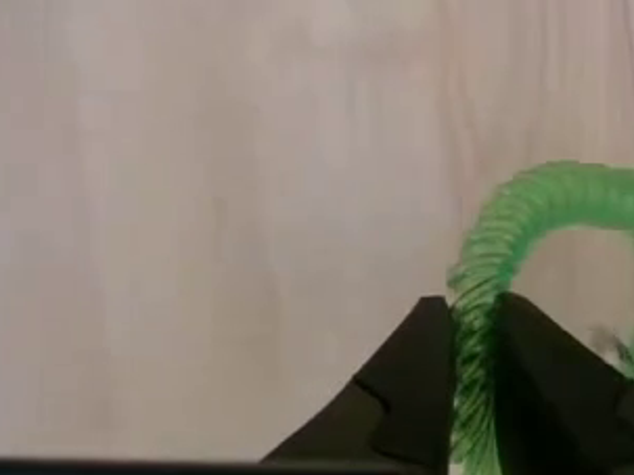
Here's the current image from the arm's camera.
Compute the depth of the spot at pixel [53, 379] in camera coordinates. No need to be exact. Tell me briefly.
It's roughly 19 cm from the lens.
Compute the depth of the light green spring keychain near [599, 256] in camera coordinates. No need to be exact. Tell me briefly.
It's roughly 15 cm from the lens.
Compute the depth of the spot at pixel [206, 17] in camera coordinates. No need to be exact. Tell me briefly.
It's roughly 17 cm from the lens.
Compute the depth of the spot at pixel [216, 78] in camera coordinates. No need to be exact. Tell me briefly.
It's roughly 17 cm from the lens.
